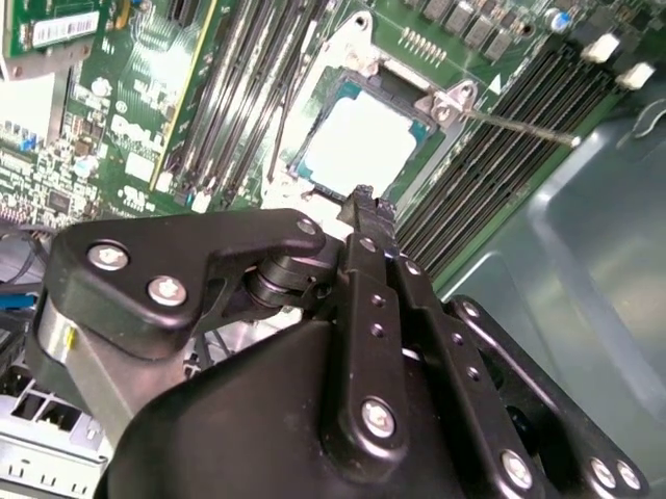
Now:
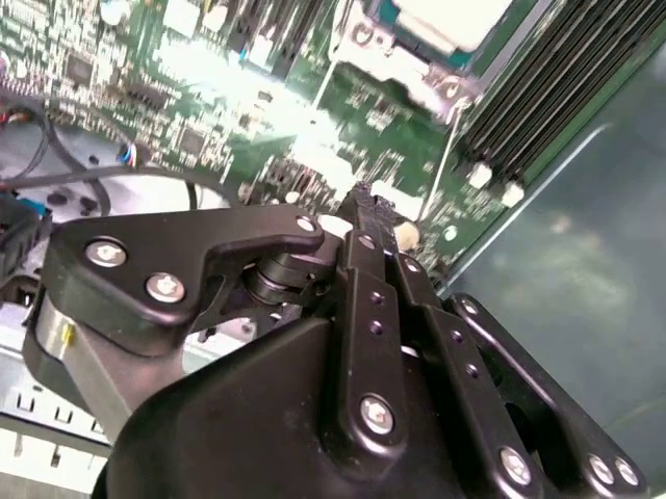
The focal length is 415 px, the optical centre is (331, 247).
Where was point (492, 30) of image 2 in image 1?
[395, 180]
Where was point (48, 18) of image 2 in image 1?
[32, 167]
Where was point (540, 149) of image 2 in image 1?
[445, 263]
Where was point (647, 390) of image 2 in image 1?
hidden
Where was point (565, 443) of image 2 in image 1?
on the gripper
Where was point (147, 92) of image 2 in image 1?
[115, 217]
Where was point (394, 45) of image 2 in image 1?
[313, 191]
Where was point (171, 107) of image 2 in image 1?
hidden
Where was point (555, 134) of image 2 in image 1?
[456, 253]
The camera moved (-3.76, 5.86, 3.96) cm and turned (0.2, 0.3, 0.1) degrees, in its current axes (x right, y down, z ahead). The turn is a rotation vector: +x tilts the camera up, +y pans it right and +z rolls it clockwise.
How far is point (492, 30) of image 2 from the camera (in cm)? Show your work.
In image 1: (395, 180)
Lens distortion: small
With the camera's turn undone = (395, 180) rotated by (-0.2, -0.3, -0.1) degrees = (393, 181)
Parallax in y = 181 - 30 = 151 px
Pixels from centre = 181 - 247 = -66 px
Depth = (focal length * move down - pixels from centre * move ahead) / parallax = (415 * 5.86 - (-66) * 3.96) / 151 = (2431.9 - (-261.36)) / 151 = 2693.26 / 151 = 17.8 cm
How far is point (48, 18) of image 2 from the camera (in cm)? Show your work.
In image 1: (32, 167)
Lens distortion: small
With the camera's turn undone = (32, 167) rotated by (-0.2, -0.3, -0.1) degrees = (29, 169)
Parallax in y = 169 - 18 = 151 px
Pixels from centre = 169 - 247 = -78 px
Depth = (focal length * move down - pixels from centre * move ahead) / parallax = (415 * 5.86 - (-78) * 3.96) / 151 = (2431.9 - (-308.88)) / 151 = 2740.78 / 151 = 18.2 cm
